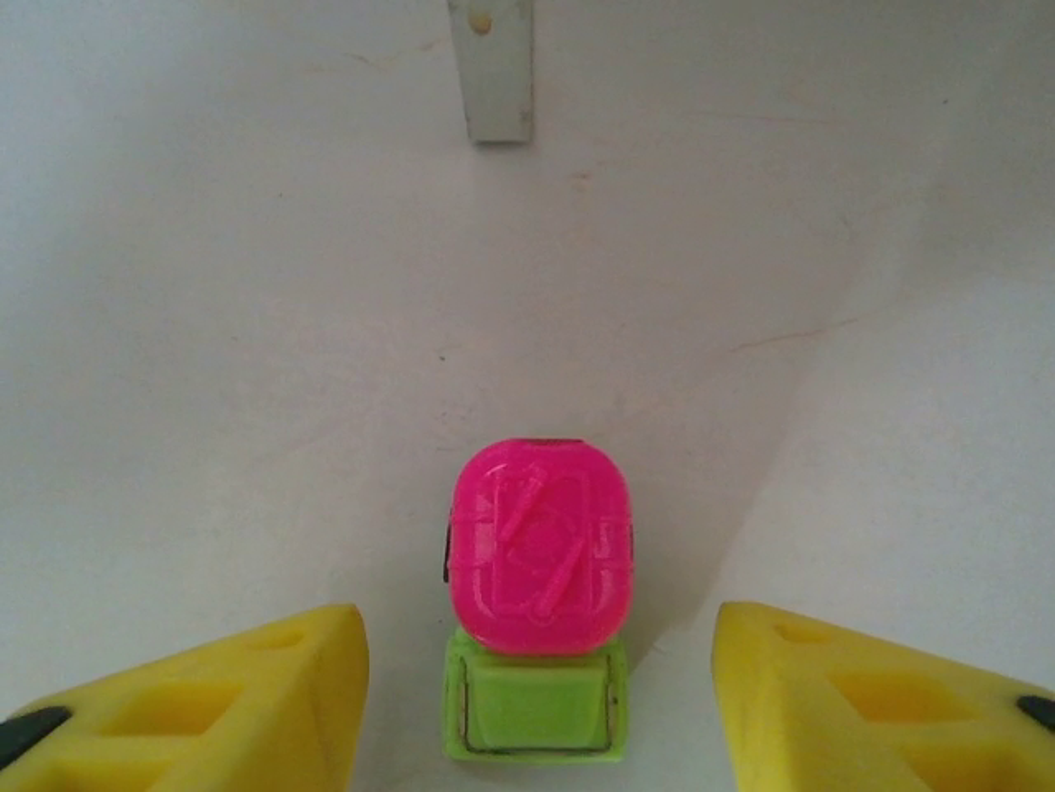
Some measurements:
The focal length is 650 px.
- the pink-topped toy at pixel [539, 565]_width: 24mm
